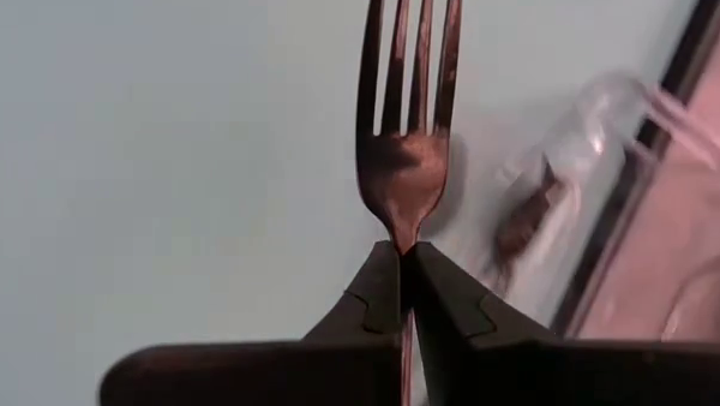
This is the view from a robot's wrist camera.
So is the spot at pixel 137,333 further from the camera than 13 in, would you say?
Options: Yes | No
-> No
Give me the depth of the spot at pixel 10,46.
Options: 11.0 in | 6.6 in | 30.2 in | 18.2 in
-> 6.6 in
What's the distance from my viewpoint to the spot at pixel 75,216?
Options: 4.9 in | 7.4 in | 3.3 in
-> 7.4 in
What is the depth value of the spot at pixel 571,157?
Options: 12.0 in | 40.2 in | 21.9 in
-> 12.0 in
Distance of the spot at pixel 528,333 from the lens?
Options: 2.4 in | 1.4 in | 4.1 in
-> 2.4 in
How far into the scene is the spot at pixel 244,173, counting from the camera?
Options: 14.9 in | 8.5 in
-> 8.5 in
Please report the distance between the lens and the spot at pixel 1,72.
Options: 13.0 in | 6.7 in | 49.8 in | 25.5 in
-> 6.7 in
